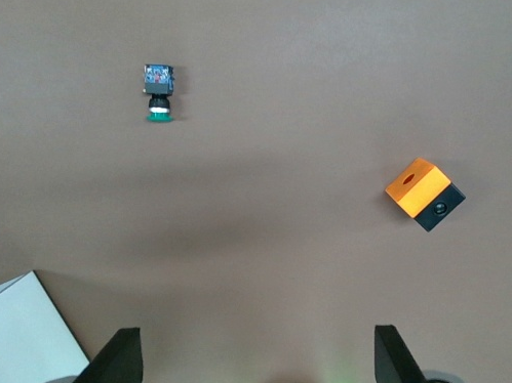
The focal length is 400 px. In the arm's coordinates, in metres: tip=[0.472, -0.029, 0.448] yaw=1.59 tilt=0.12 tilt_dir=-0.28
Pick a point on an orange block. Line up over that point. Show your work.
Orange block: pixel (422, 181)
Where the gripper would land: (285, 159)
Error right in the image ~ 0.187 m
Error up in the image ~ -0.021 m
Image right, in the arm's axes = (cos(yaw), sin(yaw)) = (cos(1.59), sin(1.59)) = (-0.019, 1.000)
Image up, in the arm's axes = (-sin(yaw), cos(yaw)) = (-1.000, -0.019)
Move = error right * image right + error up * image up = 0.187 * (-0.019, 1.000) + (-0.021) * (-1.000, -0.019) = (0.017, 0.187) m
New position = tip + move = (0.472, -0.029) + (0.017, 0.187) = (0.489, 0.158) m
Length of the move = sqrt(0.017**2 + 0.187**2) = 0.188 m
Lined up already (within 0.02 m)? 0.188 >= 0.02, so no
